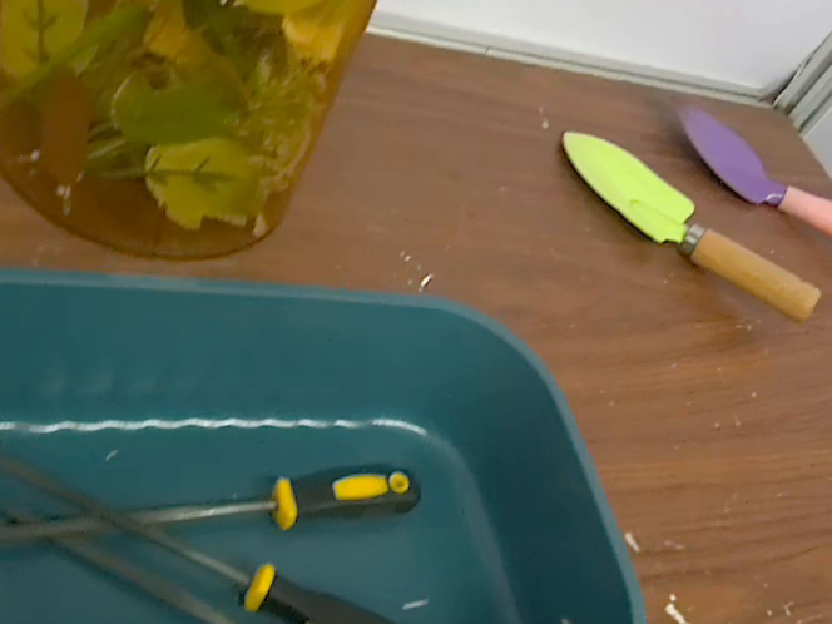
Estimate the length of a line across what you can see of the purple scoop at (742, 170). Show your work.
Real size ≈ 9.8 cm
Edge pixels: (682, 110), (777, 205)
Size in pixels = √((777 - 682)² + (205 - 110)²) = 134 px
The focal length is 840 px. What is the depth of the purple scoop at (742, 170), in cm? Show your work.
Depth = focal length × real size / size in pixels = 840 × 9.8 / 134 = 61.4 cm
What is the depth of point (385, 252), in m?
0.443
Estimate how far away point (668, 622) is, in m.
0.383
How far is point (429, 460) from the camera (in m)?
0.367
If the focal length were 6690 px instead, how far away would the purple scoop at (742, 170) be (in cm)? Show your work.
Depth = focal length × real size / size in pixels = 6690 × 9.8 / 134 = 489.3 cm
